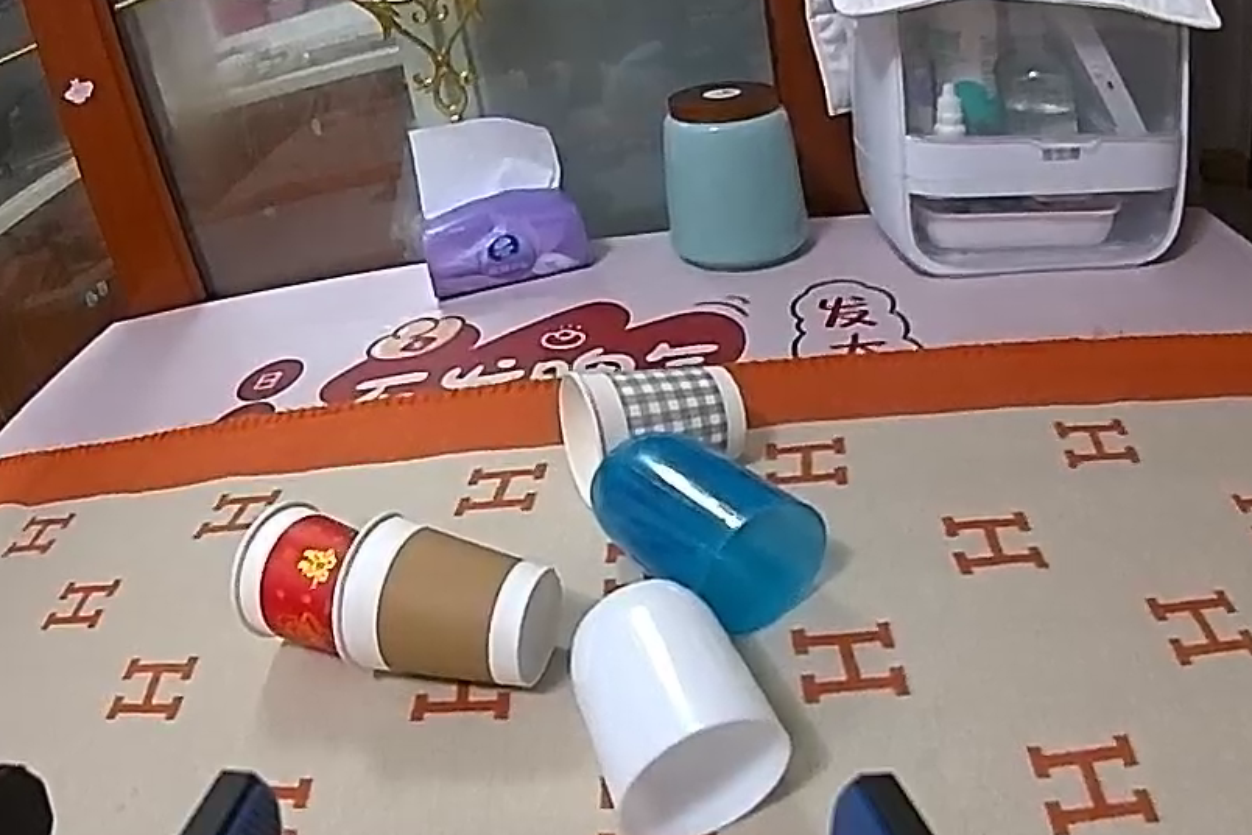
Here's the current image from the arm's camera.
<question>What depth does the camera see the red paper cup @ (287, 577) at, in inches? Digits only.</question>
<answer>16.7</answer>
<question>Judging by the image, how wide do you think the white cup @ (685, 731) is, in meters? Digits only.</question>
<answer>0.063</answer>
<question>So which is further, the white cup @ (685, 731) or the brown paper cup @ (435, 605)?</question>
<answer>brown paper cup</answer>
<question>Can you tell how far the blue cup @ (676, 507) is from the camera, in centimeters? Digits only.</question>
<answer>41.6</answer>
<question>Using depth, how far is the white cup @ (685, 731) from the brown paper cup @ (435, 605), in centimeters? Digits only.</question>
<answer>13.4</answer>
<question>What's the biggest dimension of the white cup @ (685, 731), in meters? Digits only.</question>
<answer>0.100</answer>
